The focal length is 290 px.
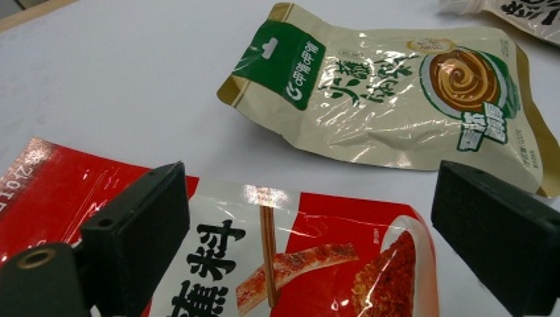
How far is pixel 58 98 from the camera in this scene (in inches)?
8.60

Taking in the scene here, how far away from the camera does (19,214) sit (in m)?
0.145

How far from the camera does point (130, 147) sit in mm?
184

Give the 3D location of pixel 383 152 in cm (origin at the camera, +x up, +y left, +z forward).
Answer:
(0.3, -5.6, 15.3)

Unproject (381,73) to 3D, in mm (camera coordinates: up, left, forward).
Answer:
(55, -66, 185)

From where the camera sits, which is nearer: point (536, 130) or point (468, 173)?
point (468, 173)

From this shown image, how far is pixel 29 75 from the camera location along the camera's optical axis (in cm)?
23.8

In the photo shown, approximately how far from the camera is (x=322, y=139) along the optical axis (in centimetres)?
16.0

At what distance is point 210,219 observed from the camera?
140 millimetres

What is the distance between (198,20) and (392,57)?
172 millimetres

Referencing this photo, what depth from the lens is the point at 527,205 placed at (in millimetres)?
66

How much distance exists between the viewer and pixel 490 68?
0.544ft

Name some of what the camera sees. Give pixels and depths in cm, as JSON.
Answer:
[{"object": "green-and-cream packet", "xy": [390, 99], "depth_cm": 16.5}]

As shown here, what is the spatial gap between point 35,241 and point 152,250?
0.113 metres

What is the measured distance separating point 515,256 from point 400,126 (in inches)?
3.77

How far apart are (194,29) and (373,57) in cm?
15.4

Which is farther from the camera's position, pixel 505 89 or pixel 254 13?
pixel 254 13

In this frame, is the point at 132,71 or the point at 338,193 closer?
the point at 338,193
